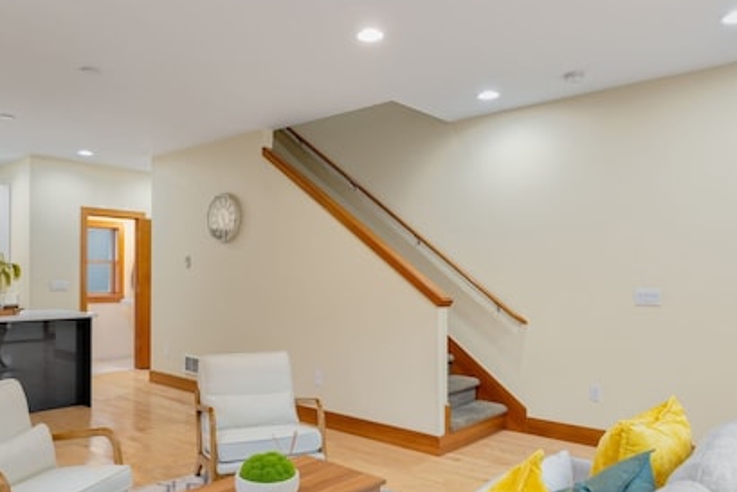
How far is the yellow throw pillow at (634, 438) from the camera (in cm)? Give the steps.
Edges: (596, 446), (694, 446)
Real size ≈ 30.3 cm
Apparent size = 694 − 596 = 98 px
Focal length ≈ 590 px
Distance from the camera = focal length × real size ÷ apparent size = 590 × 30.3 ÷ 98 = 182.4 cm
